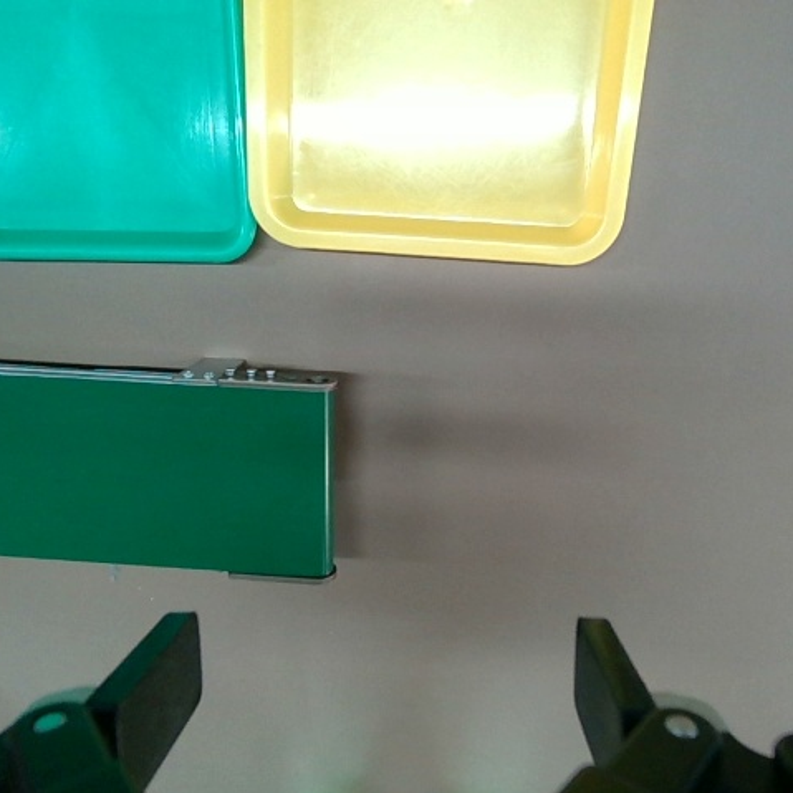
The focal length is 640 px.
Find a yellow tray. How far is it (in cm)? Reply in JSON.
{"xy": [429, 128], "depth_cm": 45.8}
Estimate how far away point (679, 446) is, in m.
0.523
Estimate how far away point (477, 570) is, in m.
0.565
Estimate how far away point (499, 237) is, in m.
0.463
